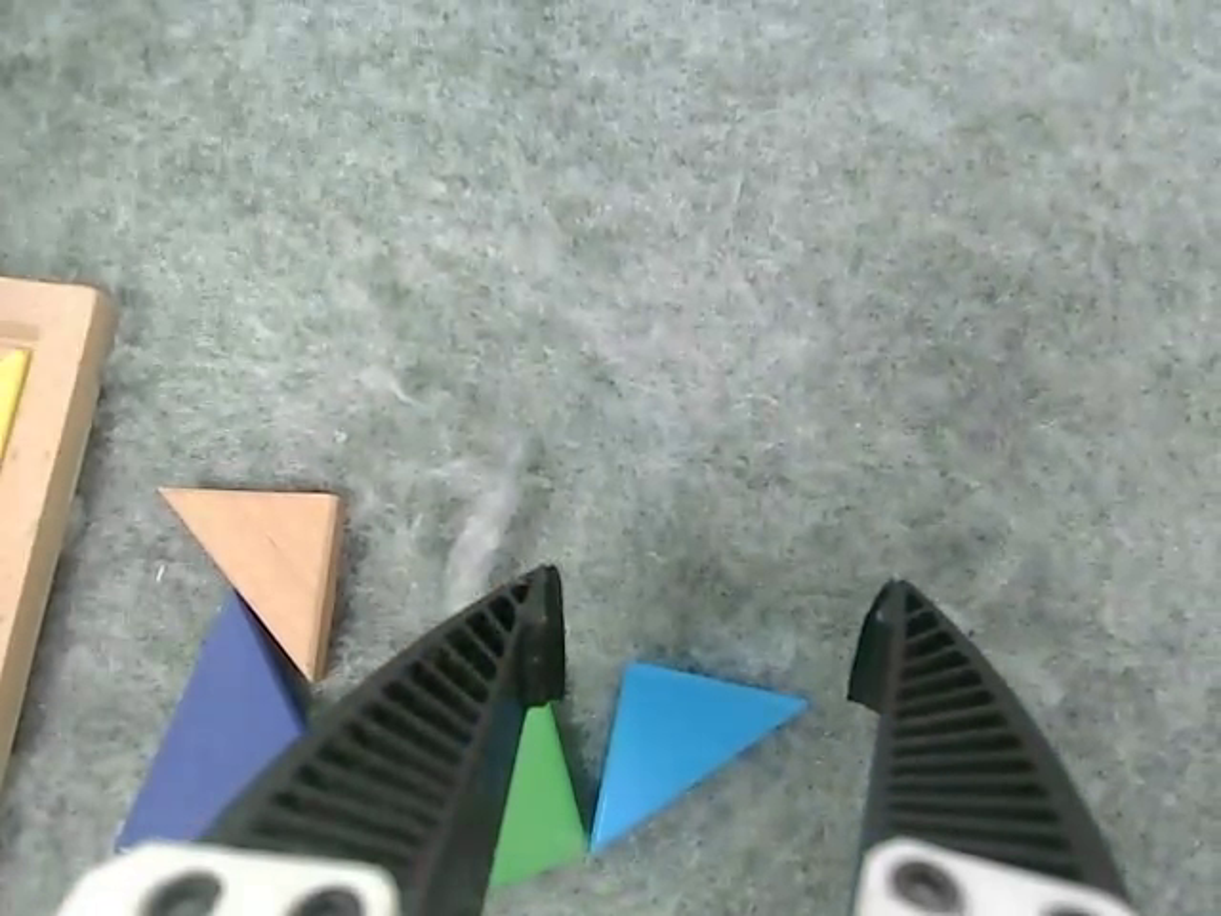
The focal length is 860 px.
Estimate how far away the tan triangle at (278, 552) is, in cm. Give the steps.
Physical span ≈ 2.6 cm
Opposite edges: (235, 587), (340, 505)
Span in the image = sqrt((340 - 235)^2 + (587 - 505)^2) = 133 px
Distance = focal length * physical span / span in the image = 860 * 2.6 / 133 = 16.8 cm
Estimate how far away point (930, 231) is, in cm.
20.6
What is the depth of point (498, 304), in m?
0.20
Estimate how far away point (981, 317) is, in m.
0.20
